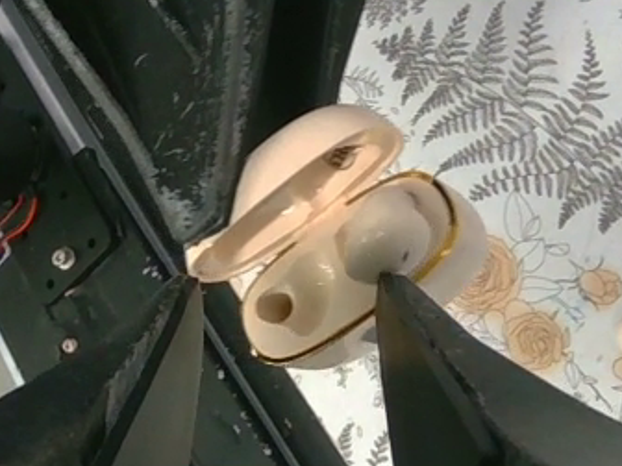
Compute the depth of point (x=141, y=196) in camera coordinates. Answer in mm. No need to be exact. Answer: 492 mm
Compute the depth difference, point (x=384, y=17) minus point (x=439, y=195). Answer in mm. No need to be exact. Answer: 278 mm
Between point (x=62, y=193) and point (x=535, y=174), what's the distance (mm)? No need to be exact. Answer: 293 mm
